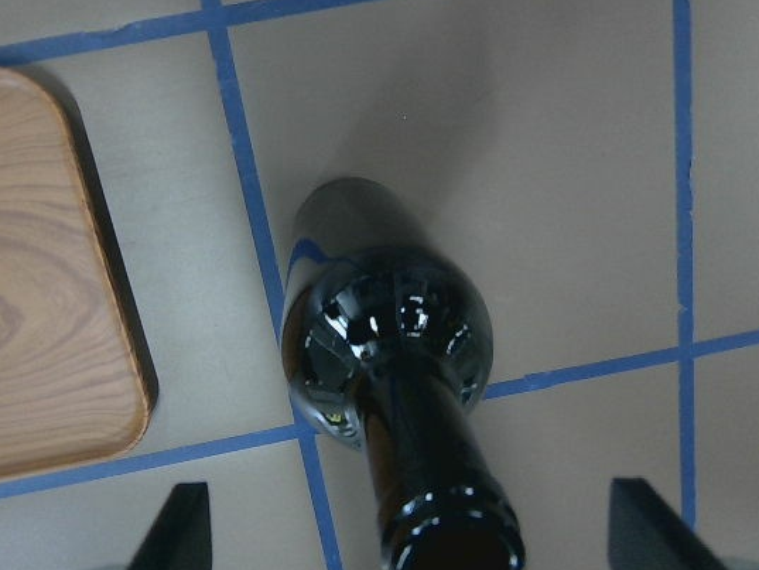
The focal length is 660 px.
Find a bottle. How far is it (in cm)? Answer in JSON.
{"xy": [386, 330], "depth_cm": 19.8}
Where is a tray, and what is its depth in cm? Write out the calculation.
Pixel: (26, 368)
Opposite edges: (26, 79), (26, 473)
Size in pixels = 473 - 79 = 394 px
Physical size ≈ 22.9 cm
Distance = focal length · physical size / size in pixels = 660 · 22.9 / 394 = 38.4 cm
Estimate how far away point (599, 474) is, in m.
0.433
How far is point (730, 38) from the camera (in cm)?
35.5
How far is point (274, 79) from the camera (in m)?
0.341
